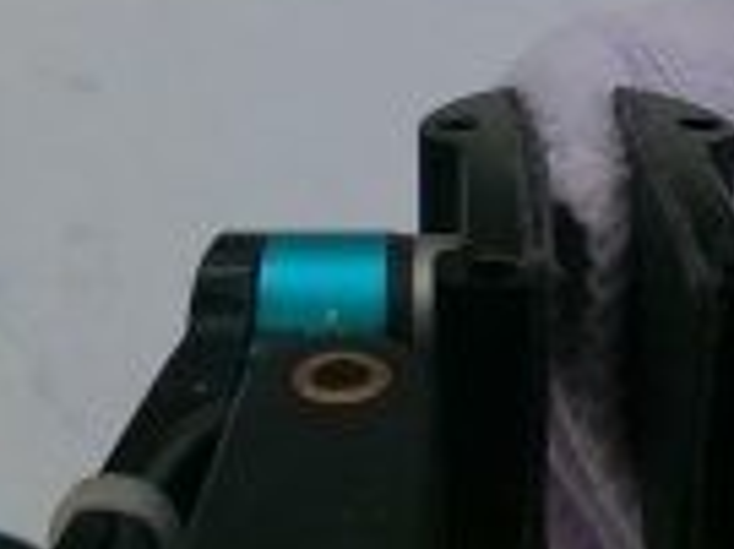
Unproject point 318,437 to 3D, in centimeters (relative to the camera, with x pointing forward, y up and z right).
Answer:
(6.7, -0.9, -0.3)

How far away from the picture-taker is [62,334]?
20.6 centimetres

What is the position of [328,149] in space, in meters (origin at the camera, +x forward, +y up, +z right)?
(0.219, 0.023, -0.007)

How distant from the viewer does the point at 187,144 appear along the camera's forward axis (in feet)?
0.733

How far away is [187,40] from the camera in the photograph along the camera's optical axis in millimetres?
237

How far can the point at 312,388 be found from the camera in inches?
2.80

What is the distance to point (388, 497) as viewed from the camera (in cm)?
6.2

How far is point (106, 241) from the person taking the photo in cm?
21.5

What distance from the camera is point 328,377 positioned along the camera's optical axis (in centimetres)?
7.3

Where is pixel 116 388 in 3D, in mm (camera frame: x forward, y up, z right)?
(200, -18, -40)

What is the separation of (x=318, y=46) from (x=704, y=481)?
0.546 ft

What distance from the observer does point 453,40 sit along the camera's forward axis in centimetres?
22.9

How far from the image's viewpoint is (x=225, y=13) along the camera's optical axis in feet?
0.784
